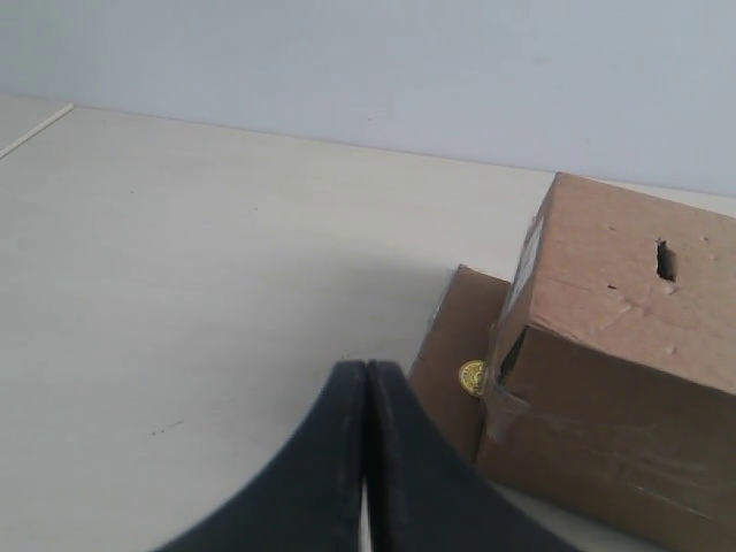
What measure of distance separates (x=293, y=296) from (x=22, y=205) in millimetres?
262

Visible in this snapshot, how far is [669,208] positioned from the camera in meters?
0.381

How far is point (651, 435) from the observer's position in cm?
25.3

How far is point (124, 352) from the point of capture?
368 mm

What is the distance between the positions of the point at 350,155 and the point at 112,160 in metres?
0.252

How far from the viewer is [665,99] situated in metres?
0.624

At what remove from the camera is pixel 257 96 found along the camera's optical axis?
25.74 inches

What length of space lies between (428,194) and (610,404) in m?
0.365

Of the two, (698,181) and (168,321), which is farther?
(698,181)

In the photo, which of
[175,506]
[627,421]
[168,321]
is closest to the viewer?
[627,421]

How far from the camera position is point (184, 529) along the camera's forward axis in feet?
0.916

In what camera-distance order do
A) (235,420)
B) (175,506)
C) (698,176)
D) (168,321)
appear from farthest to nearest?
(698,176) → (168,321) → (235,420) → (175,506)

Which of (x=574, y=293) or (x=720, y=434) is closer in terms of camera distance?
(x=720, y=434)

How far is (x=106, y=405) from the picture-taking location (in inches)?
13.13

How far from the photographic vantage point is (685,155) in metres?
0.663

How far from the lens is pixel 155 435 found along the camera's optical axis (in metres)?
0.320

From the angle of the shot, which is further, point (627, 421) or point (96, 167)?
point (96, 167)

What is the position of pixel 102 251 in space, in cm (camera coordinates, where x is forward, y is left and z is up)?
(45.4, 20.9, -0.1)

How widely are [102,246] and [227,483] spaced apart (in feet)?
0.803

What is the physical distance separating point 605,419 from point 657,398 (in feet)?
0.092

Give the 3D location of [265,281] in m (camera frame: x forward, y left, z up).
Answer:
(0.444, 0.079, -0.024)

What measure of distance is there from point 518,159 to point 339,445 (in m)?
0.641

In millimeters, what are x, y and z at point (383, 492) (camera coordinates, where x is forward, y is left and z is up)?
(78, -2, -33)
